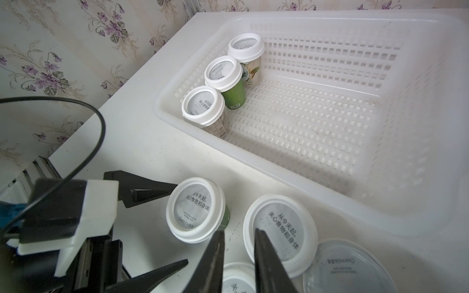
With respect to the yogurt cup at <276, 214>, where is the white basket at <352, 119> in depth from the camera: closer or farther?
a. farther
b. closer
a. farther
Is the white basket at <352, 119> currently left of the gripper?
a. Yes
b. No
b. No
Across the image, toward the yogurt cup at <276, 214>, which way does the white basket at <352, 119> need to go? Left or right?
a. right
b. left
b. left
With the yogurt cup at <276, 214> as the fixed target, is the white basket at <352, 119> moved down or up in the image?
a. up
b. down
b. down
